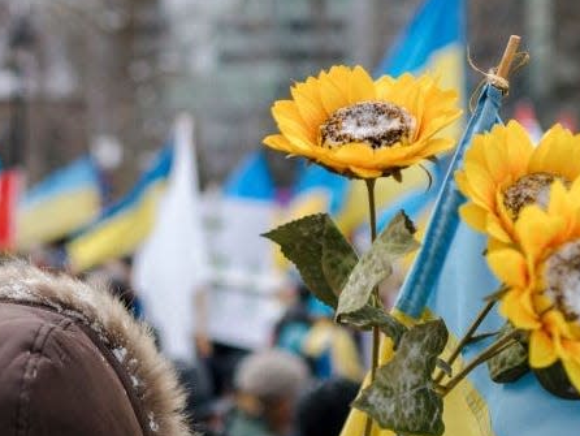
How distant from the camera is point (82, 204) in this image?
39.9 feet

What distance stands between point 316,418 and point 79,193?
851 cm

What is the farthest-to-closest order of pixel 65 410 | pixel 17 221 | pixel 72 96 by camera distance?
pixel 72 96
pixel 17 221
pixel 65 410

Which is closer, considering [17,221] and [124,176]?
[17,221]

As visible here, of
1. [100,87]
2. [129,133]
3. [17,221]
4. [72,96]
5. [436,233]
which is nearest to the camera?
[436,233]

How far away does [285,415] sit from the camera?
5372 millimetres

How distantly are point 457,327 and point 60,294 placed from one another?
0.66 m

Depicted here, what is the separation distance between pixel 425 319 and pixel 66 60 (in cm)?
3411

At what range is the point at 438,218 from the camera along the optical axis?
1.95 meters

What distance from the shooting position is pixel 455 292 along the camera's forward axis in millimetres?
1950

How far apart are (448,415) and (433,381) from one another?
222 millimetres

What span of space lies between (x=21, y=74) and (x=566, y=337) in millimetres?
11717

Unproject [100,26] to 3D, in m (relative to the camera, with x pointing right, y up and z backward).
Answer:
(-2.71, 2.73, -16.88)

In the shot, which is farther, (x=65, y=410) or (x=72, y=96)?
(x=72, y=96)

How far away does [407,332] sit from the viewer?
171 cm

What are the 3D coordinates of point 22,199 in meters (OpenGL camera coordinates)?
(-2.95, 0.20, -12.93)

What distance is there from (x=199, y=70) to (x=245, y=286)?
135 feet

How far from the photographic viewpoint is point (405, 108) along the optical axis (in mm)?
1867

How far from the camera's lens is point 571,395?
167 centimetres

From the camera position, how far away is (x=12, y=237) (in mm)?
9059

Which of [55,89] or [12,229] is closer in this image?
[12,229]

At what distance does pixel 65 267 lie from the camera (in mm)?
1990

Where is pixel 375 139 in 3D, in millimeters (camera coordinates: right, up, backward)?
(128, 117, -1802)
